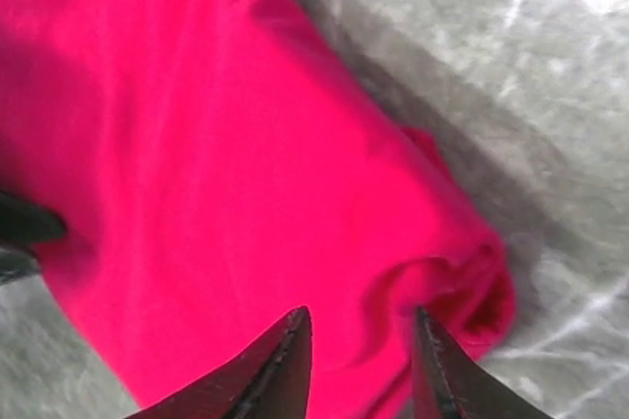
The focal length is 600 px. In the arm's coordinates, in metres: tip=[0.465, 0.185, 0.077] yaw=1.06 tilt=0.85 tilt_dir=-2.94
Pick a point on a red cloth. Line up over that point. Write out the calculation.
Red cloth: pixel (156, 94)
Where the gripper would land: (428, 288)
Error right in the picture ~ -0.132 m
Error up in the picture ~ 0.053 m
Picture right, in the arm's axes = (cos(yaw), sin(yaw)) = (cos(1.06), sin(1.06)) = (0.489, 0.872)
Picture up, in the arm's axes = (-sin(yaw), cos(yaw)) = (-0.872, 0.489)
Move = error right * picture right + error up * picture up = -0.132 * (0.489, 0.872) + 0.053 * (-0.872, 0.489) = (-0.111, -0.089) m
Goal = tip + move = (0.465, 0.185) + (-0.111, -0.089) = (0.354, 0.096) m
Length of the move = sqrt((-0.111)**2 + (-0.089)**2) = 0.142 m
Lined up already (within 0.02 m)? 0.142 >= 0.02, so no
